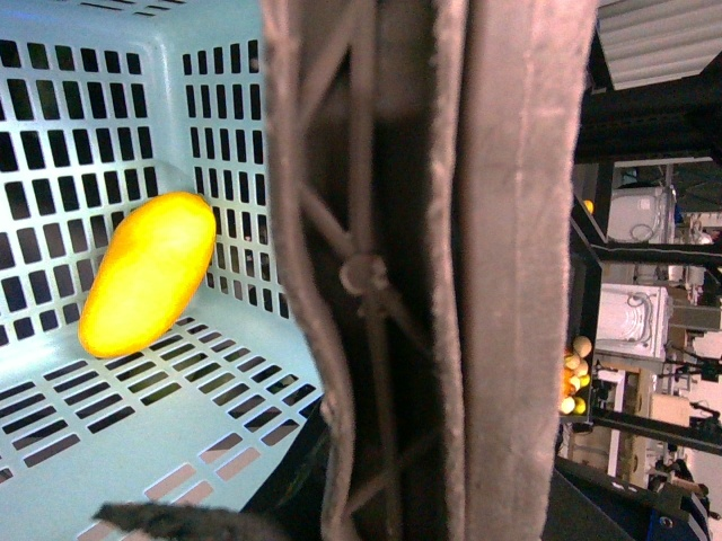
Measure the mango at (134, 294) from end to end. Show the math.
Real size ≈ 12.0 cm
Edge pixels: (96, 356), (197, 193)
Size in pixels = √((197 - 96)² + (356 - 193)²) = 192 px
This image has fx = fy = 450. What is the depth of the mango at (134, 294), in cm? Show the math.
Depth = focal length × real size / size in pixels = 450 × 12.0 / 192 = 28.1 cm
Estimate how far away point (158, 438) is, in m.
0.241
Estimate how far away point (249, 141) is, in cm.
27.8
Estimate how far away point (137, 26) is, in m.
0.271
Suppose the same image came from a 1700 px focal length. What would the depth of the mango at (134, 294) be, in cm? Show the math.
Depth = focal length × real size / size in pixels = 1700 × 12.0 / 192 = 106.2 cm
